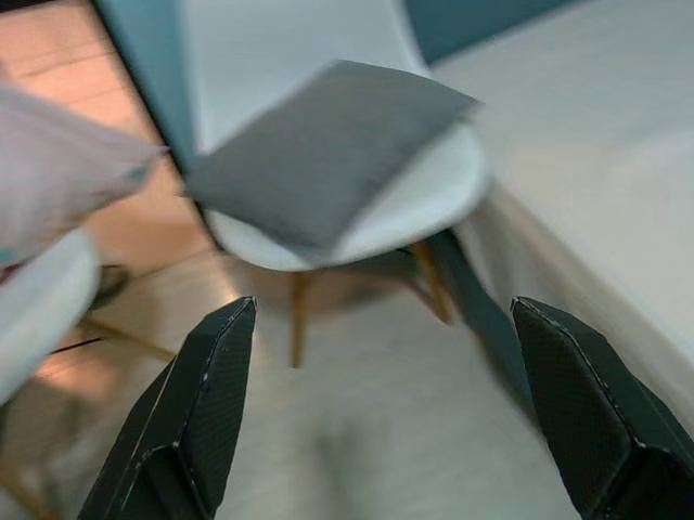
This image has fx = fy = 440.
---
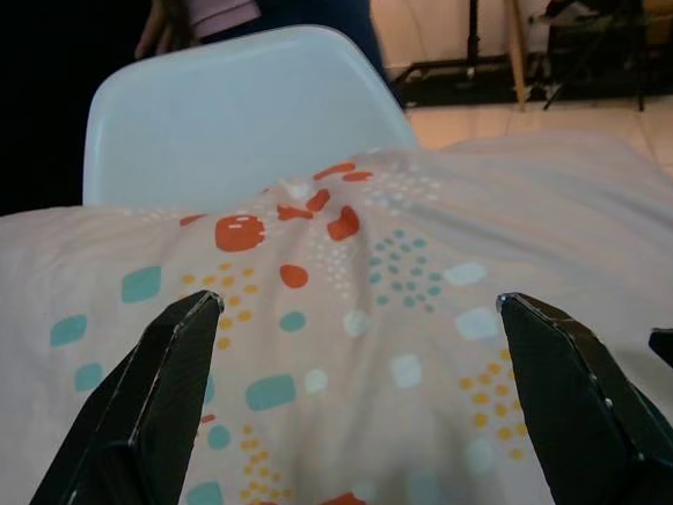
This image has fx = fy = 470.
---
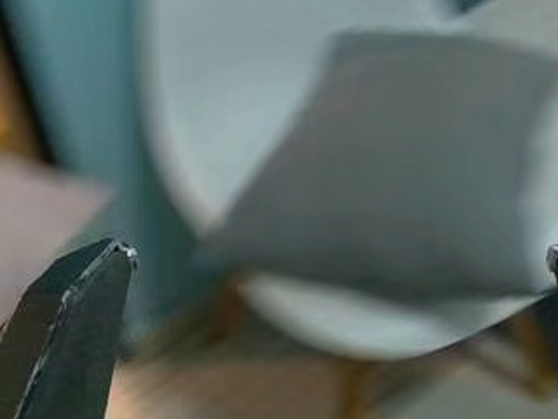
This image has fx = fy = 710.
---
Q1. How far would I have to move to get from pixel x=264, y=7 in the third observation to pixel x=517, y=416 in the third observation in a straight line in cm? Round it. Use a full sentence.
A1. From pixel x=264, y=7 in the third observation to pixel x=517, y=416 in the third observation it is 62 cm.

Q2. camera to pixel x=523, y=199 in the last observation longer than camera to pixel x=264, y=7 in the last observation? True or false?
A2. false

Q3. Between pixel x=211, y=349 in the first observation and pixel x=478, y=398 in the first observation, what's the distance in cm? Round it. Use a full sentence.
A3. The segment joining pixel x=211, y=349 in the first observation and pixel x=478, y=398 in the first observation has a length of 84 cm.

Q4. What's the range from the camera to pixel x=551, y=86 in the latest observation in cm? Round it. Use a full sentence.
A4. In camera coordinates, pixel x=551, y=86 in the latest observation has a depth of 77 cm.

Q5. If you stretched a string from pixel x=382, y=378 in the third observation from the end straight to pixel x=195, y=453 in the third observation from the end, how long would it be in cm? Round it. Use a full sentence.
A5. Measured in 3D, the distance from pixel x=382, y=378 in the third observation from the end to pixel x=195, y=453 in the third observation from the end is 84 cm.

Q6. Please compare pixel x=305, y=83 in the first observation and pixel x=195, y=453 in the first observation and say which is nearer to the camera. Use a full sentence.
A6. Of pixel x=305, y=83 in the first observation and pixel x=195, y=453 in the first observation, nearest the camera position is pixel x=195, y=453 in the first observation.

